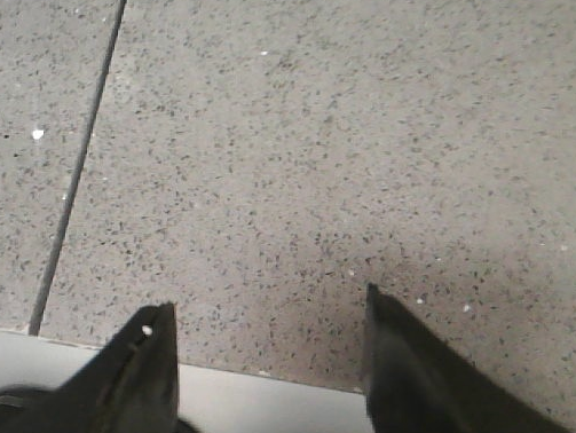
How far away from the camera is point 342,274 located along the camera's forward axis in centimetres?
25.3

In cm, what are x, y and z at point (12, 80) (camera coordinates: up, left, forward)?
(6.5, 13.3, 26.4)

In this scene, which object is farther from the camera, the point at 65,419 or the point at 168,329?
the point at 168,329

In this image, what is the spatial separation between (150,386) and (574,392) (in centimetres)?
21.8

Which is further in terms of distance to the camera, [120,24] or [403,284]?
[120,24]

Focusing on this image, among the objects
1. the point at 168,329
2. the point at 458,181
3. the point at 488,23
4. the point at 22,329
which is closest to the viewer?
the point at 168,329

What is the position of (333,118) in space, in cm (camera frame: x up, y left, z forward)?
(4.7, -2.2, 27.0)

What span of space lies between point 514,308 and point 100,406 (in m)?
0.216

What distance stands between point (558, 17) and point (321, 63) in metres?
0.123

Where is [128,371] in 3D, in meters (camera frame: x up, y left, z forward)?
(-0.023, 0.024, 0.086)

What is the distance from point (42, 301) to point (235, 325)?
0.084 m

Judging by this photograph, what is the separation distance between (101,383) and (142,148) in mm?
191

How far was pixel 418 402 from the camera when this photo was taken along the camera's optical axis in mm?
78

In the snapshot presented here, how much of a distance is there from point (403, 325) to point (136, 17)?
232 millimetres

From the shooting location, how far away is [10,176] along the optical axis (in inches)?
9.96

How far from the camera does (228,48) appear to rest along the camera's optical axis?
275 millimetres

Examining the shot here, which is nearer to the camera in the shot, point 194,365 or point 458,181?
point 194,365

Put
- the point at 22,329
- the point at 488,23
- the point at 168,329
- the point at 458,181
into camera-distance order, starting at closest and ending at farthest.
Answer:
the point at 168,329, the point at 22,329, the point at 458,181, the point at 488,23

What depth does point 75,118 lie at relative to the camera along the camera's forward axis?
0.262 meters

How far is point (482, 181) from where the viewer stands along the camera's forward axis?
10.52 inches

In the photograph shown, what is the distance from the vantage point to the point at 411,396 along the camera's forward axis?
8.5 cm

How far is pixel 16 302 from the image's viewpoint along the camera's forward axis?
24.0 cm

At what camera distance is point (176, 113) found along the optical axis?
0.265 metres
